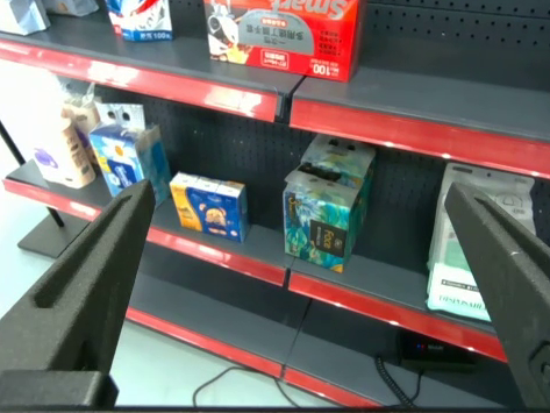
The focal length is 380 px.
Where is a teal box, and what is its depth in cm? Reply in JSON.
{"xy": [130, 155], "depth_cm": 81.5}
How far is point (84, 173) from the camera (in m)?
0.95
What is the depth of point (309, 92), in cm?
53.9
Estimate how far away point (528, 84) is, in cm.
55.7
